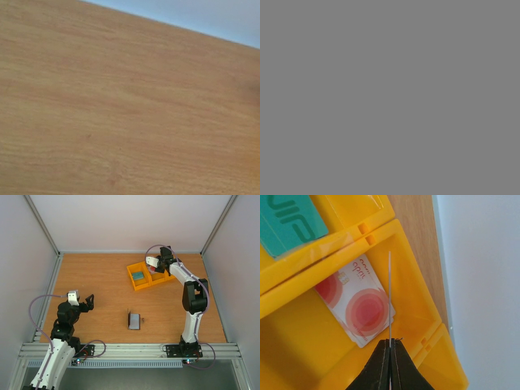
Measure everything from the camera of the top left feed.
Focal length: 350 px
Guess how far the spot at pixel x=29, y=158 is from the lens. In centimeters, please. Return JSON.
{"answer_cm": 31.1}

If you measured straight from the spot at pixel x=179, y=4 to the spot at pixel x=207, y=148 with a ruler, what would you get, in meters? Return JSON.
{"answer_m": 0.296}

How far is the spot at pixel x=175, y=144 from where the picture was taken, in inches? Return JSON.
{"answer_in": 14.7}

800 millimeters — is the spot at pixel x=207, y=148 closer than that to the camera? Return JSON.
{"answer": true}

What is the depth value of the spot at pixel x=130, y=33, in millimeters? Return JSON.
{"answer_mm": 522}

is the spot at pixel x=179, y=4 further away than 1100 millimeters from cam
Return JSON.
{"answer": false}

